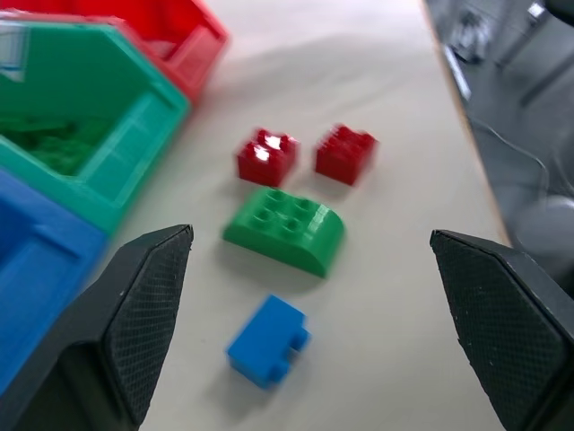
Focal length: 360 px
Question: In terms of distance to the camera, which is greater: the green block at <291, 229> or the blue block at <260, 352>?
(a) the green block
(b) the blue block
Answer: a

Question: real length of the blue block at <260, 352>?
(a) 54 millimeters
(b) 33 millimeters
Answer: b

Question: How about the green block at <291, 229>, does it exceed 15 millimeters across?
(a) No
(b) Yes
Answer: b

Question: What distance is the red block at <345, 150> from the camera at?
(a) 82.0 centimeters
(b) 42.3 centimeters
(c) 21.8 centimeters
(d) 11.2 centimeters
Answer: c

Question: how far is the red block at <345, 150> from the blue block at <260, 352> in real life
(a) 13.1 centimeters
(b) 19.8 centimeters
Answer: a

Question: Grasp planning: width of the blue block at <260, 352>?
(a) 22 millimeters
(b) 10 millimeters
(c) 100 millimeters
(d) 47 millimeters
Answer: a

